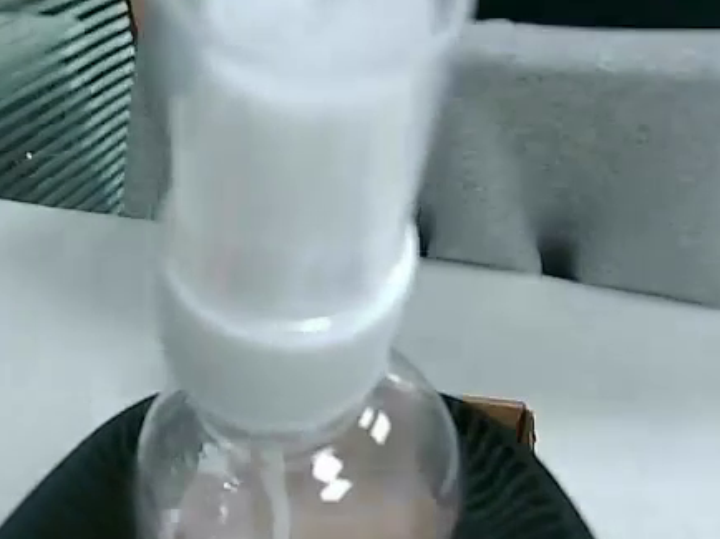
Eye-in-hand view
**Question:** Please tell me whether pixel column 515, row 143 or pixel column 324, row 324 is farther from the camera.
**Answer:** Pixel column 515, row 143.

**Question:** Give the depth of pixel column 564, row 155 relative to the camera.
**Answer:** 44.9 cm.

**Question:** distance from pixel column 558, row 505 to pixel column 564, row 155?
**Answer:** 37.8 cm.

